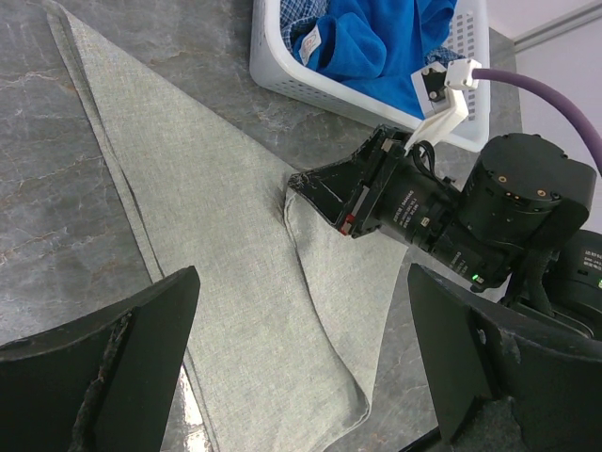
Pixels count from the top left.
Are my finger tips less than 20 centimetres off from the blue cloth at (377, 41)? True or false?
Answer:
False
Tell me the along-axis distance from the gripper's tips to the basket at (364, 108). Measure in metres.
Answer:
0.230 metres
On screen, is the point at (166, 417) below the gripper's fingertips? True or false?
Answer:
True
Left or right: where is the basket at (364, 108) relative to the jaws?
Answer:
Right
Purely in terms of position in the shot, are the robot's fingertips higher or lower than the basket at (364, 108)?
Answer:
Lower
